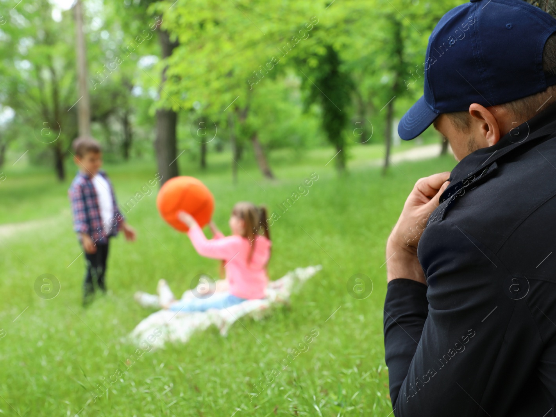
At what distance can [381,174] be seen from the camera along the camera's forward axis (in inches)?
524

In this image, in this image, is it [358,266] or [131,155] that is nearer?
[358,266]

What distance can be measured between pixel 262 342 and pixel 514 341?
2.74 metres

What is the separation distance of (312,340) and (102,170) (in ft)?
13.6

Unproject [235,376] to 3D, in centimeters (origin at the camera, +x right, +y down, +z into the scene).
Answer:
(-28, 109, 294)

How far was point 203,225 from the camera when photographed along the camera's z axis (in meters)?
5.10

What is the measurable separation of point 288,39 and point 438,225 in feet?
26.0

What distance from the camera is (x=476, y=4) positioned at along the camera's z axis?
126cm

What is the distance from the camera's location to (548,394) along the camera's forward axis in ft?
3.50

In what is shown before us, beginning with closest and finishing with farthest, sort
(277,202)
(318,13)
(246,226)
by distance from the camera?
(246,226), (318,13), (277,202)

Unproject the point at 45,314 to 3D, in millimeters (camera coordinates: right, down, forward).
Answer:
(-2777, 1259, 5418)

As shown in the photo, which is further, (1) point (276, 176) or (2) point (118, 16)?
(1) point (276, 176)

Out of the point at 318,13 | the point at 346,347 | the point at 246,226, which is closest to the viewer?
the point at 346,347

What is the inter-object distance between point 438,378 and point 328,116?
526 inches

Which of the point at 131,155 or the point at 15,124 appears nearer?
the point at 15,124

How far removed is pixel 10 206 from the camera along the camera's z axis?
20852 mm

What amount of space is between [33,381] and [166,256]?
4.20 m

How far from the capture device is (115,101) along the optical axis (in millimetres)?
32065

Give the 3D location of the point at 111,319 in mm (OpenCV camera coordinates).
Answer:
(-1755, 1170, 4784)

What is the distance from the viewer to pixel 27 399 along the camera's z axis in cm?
313

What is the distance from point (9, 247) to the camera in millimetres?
10065

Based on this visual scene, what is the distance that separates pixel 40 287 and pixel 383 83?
13477 millimetres

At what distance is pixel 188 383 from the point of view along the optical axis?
2.93 metres
